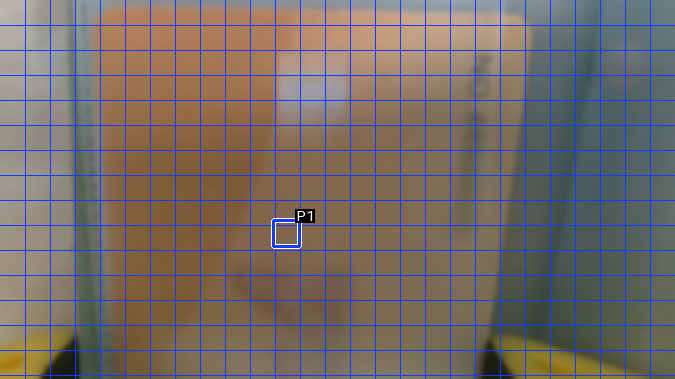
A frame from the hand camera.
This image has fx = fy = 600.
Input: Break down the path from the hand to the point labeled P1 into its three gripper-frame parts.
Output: right: 0.1 centimetres, up: 2.5 centimetres, back: 0.1 centimetres
